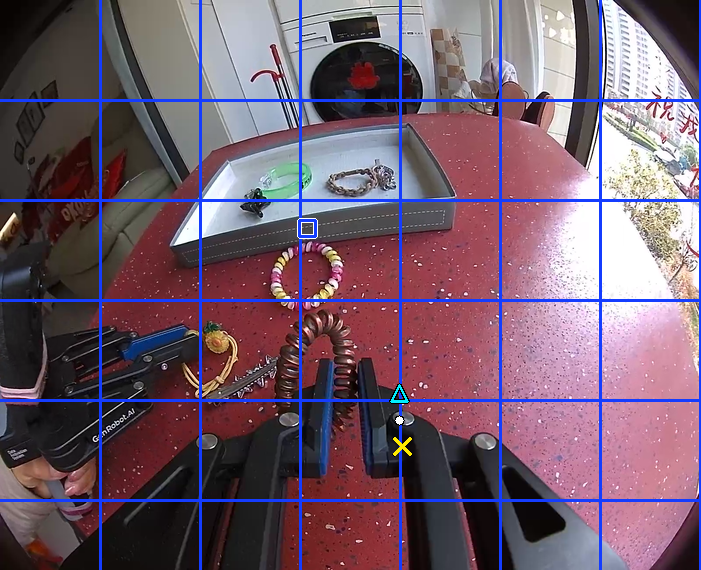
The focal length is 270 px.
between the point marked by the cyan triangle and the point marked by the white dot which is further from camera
The point marked by the cyan triangle.
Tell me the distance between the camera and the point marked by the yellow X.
7.0 cm.
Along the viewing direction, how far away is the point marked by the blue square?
22.9 cm.
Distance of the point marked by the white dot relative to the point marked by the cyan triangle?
8.5 cm.
